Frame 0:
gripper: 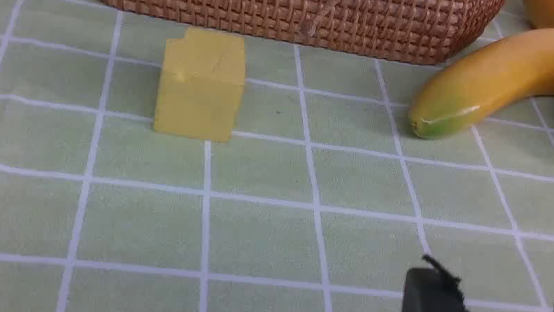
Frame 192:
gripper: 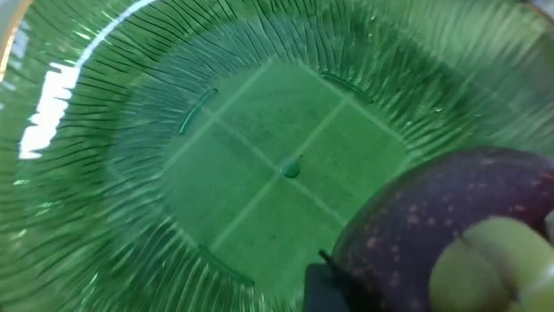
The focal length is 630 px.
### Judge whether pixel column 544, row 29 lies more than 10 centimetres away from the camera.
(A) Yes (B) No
A

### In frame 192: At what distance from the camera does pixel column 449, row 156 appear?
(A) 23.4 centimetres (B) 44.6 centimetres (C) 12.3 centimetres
C

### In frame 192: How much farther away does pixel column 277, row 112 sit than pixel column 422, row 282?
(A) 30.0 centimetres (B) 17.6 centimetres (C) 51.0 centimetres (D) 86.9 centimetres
B

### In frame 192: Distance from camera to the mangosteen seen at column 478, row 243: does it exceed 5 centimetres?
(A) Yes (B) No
A

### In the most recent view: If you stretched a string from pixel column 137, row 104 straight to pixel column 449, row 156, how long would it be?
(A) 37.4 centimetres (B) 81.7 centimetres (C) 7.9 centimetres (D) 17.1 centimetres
D

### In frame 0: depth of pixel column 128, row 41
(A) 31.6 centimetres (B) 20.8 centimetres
A

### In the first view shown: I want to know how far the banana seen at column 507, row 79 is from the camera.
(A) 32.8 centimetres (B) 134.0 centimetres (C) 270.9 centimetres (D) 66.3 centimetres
A

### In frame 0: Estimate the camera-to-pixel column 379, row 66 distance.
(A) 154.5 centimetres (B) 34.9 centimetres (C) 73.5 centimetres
B

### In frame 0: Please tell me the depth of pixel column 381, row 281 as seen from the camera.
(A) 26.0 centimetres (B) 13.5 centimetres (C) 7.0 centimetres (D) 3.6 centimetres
A

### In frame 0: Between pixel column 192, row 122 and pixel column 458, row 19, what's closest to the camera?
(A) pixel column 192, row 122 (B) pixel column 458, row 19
A

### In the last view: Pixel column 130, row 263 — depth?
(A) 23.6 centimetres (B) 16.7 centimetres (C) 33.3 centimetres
A

